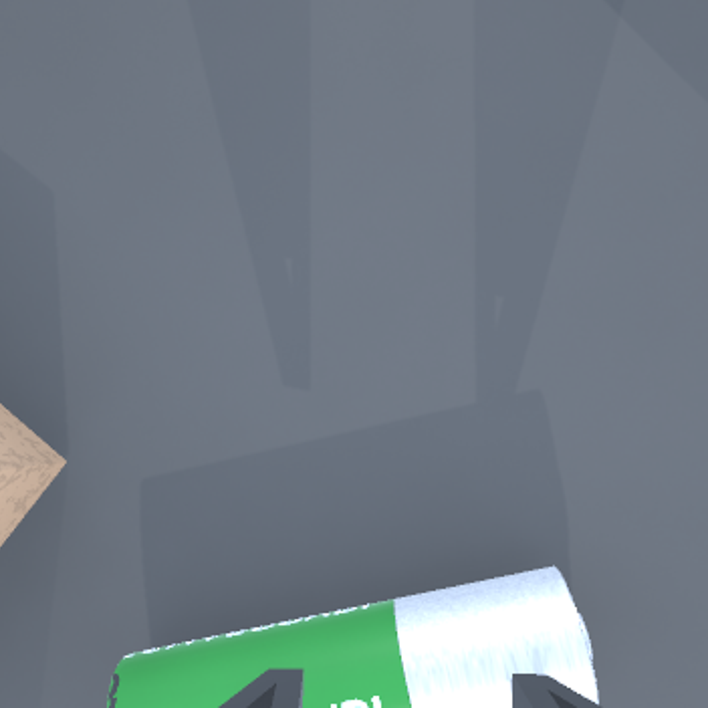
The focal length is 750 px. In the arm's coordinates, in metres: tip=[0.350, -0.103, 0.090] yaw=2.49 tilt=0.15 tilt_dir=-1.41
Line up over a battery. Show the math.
Battery: pixel (384, 652)
Spot straight below the gripper: (407, 685)
Gap right in the image ≈ -0.004 m
Gap up in the image ≈ 0.003 m
Image right, in the arm's axes = (cos(yaw), sin(yaw)) = (cos(2.49), sin(2.49)) = (-0.795, 0.606)
Image up, in the arm's axes = (-sin(yaw), cos(yaw)) = (-0.606, -0.795)
Move = gap right · image right + gap up · image up = -0.004 · (-0.795, 0.606) + 0.003 · (-0.606, -0.795) = (0.001, -0.005) m
New position = tip + move = (0.350, -0.103) + (0.001, -0.005) = (0.351, -0.108) m
Distance to move = √(0.001² + (-0.005)²) = 0.005 m
Lined up before the move (within 0.02 m)? 0.005 < 0.02, so yes
